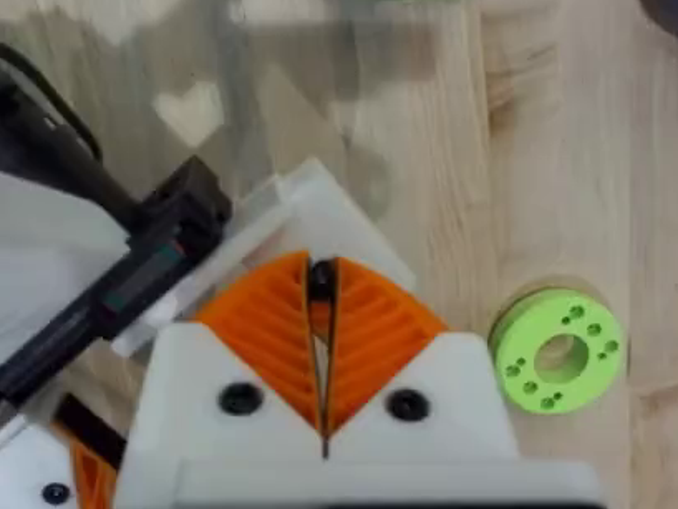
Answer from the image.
how far away is the surface at (x=254, y=5) from the camera in this shot
A) 33.9 cm B) 56.3 cm
=> A
Depth of the surface at (x=600, y=289) from the viewer?
A) 28.0 cm B) 42.5 cm
=> B
Q: distance between the surface at (x=254, y=5) and the surface at (x=546, y=244)?
A) 52.0 cm B) 11.0 cm C) 23.9 cm D) 5.1 cm
=> C
Tell me the distance from the camera to the surface at (x=537, y=226).
A) 40.4 cm B) 18.8 cm
=> A
What's the z-distance of the surface at (x=244, y=20) from the camera?
A) 64.3 cm B) 121.4 cm C) 34.0 cm D) 229.1 cm
=> C
depth of the surface at (x=546, y=244)
A) 40.9 cm B) 18.9 cm
=> A
